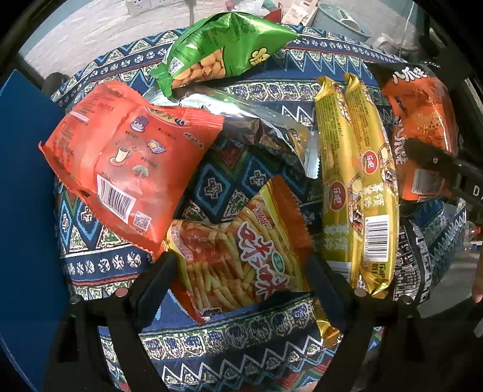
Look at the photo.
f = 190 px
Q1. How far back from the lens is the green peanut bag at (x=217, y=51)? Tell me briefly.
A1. Roughly 112 mm.

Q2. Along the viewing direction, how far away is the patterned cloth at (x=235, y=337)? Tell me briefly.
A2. About 125 mm.

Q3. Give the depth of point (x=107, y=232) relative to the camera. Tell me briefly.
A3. 119 mm.

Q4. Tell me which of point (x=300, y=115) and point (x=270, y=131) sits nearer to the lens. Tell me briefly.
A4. Pretty sure it's point (x=270, y=131).

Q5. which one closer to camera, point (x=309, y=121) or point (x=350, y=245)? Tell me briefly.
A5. Looks like point (x=350, y=245).

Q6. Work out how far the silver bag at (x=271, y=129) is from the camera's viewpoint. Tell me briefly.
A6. It's about 122 mm away.

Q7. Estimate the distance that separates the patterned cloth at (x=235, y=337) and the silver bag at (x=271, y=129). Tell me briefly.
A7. roughly 167 mm

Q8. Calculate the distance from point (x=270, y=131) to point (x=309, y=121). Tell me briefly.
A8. Straight line: 56 mm.

